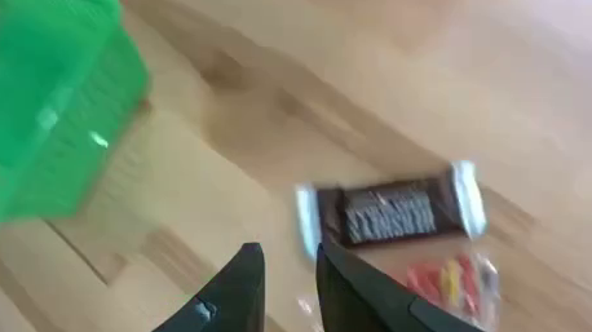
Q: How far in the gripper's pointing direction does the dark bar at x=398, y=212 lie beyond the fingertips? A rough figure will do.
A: The forward offset of the dark bar at x=398, y=212 from the gripper's fingertips along the gripper's pointing direction is 0.07 metres.
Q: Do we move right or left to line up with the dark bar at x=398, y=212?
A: Relative to the end effector, the dark bar at x=398, y=212 falls on the right.
